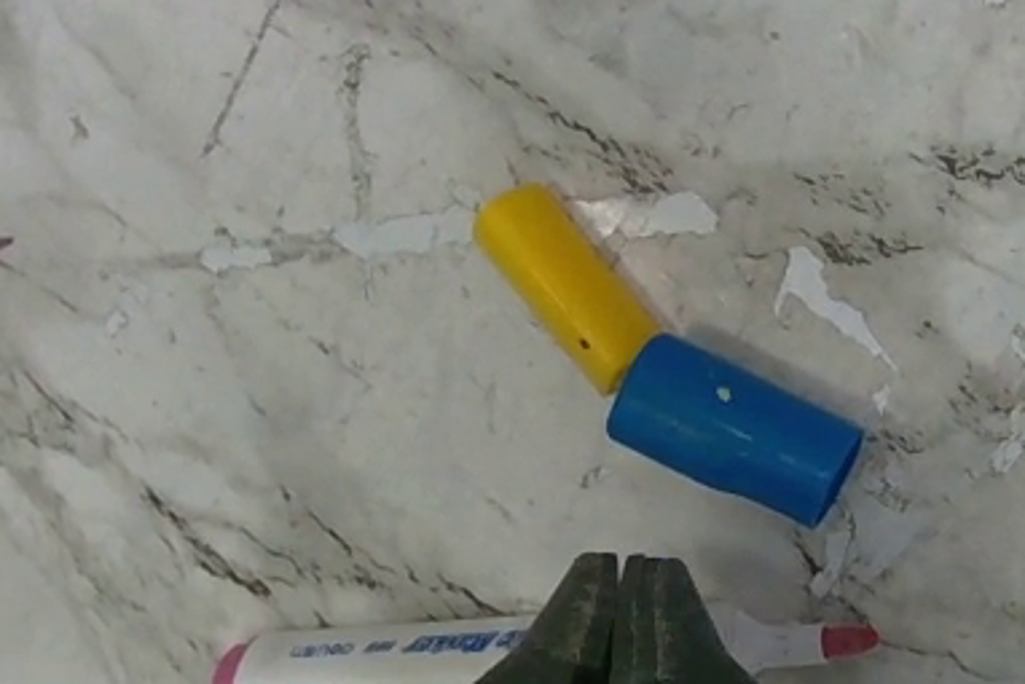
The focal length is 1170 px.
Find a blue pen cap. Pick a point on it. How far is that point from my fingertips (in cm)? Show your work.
Where the fingertips would meet: pixel (628, 578), depth ≈ 14.9 cm
Blue pen cap: pixel (709, 419), depth ≈ 15.0 cm
Forward = object depth - fingertip depth = 15.0 - 14.9 = 0.1 cm
Right of the fingertips ≈ 1.0 cm
Down from the fingertips ≈ -2.0 cm
Total distance = sqrt(forward^2 + right^2 + down^2) = sqrt(0.1^2 + 1.0^2 + (-2.0)^2) = 2.2 cm
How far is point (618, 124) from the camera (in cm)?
16.3
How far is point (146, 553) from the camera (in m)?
0.209
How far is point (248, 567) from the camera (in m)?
0.201
